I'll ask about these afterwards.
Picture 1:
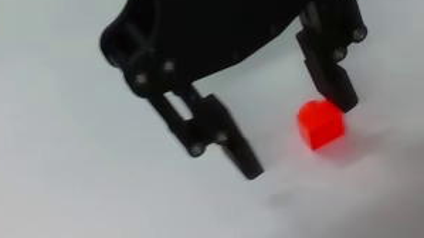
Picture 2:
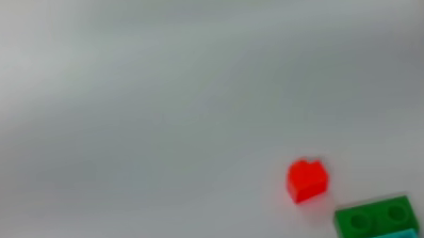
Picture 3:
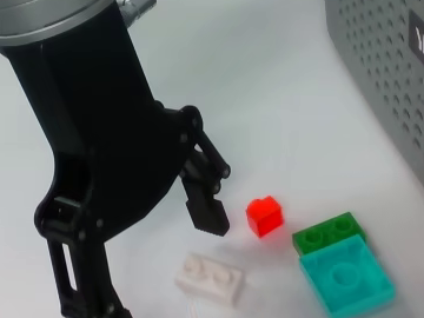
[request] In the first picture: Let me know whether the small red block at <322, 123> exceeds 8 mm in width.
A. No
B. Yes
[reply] B
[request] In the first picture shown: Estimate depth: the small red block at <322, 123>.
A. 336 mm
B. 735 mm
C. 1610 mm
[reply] A
